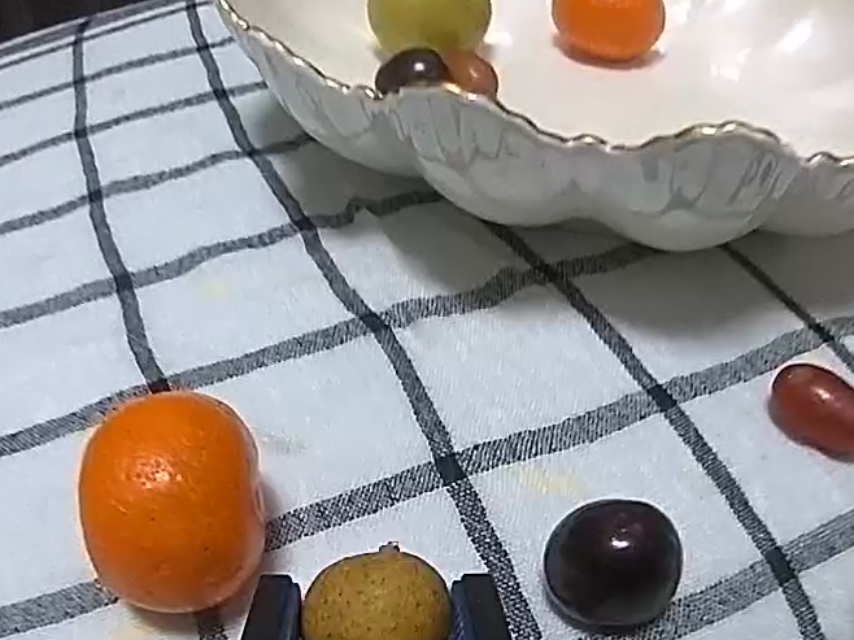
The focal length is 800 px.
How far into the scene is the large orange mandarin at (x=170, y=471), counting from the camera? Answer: About 5.7in.
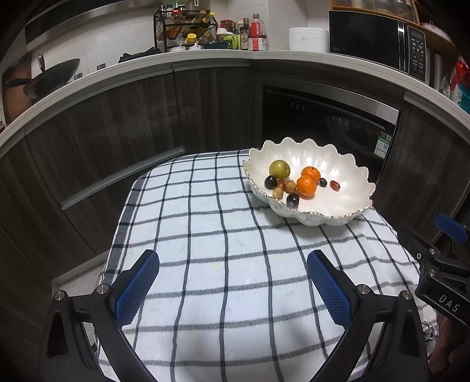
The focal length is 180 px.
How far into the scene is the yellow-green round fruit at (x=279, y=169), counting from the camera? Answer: About 15.0in.
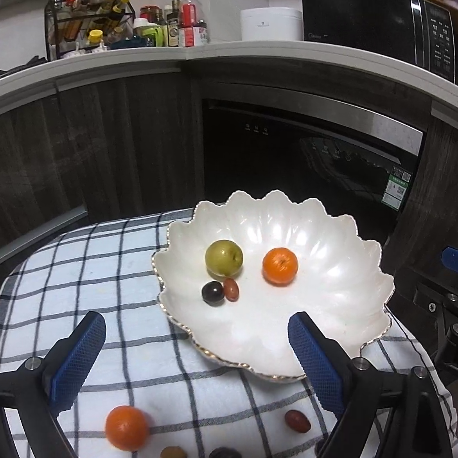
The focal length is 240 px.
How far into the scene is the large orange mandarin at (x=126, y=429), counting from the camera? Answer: About 5.9in.
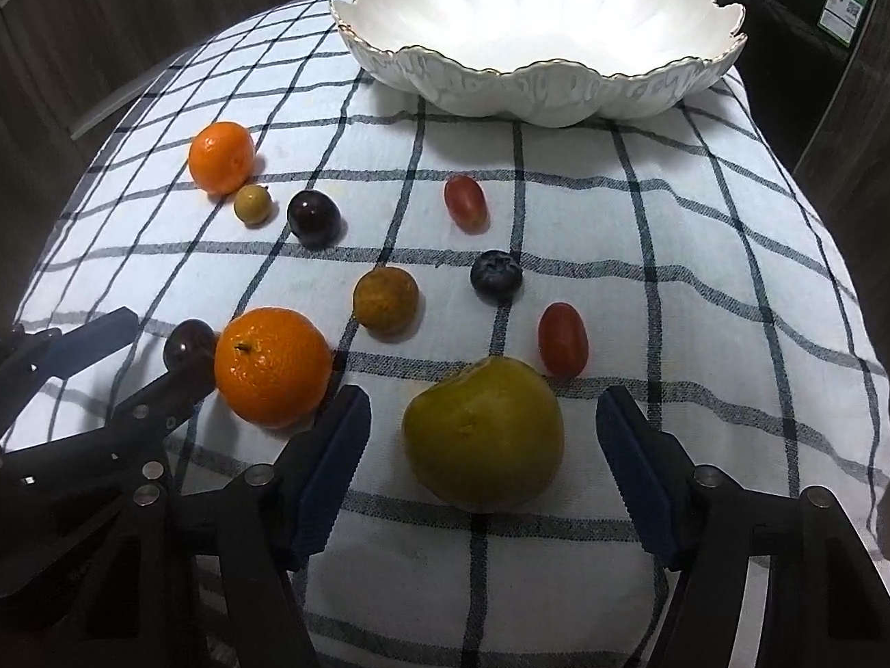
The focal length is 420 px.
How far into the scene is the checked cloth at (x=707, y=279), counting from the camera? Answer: About 6.7in.
